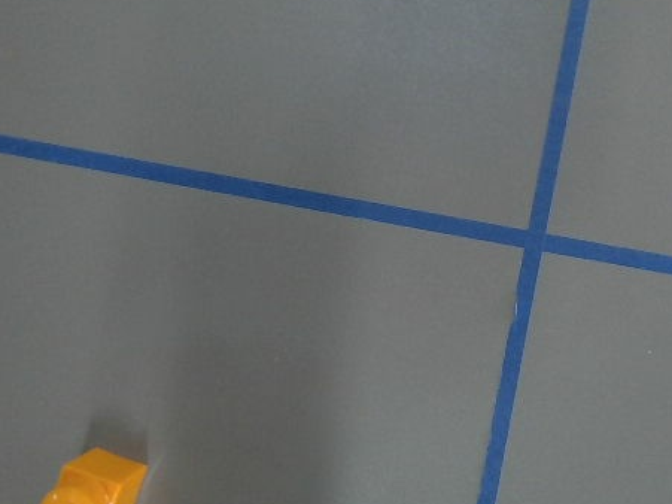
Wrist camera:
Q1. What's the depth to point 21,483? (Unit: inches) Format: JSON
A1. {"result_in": 15.2}

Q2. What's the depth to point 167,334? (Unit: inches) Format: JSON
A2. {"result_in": 15.0}

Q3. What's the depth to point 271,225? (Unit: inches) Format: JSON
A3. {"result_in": 15.0}

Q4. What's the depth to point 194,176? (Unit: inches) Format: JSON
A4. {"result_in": 15.2}

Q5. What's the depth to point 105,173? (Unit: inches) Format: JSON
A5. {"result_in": 15.3}

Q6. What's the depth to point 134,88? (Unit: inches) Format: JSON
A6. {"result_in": 15.4}

